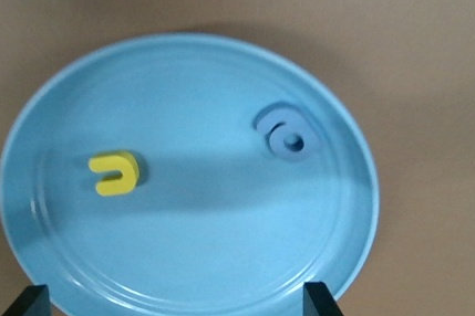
**Swinging the camera left or right would put the yellow letter at (x=133, y=174) closer to the centre of view. Which is it?**
left

**Suppose a robot labels objects in order along a horizontal pass, and the blue letter at (x=288, y=136) gets a later label than the yellow letter at (x=133, y=174). Did it start at the right or left?**
left

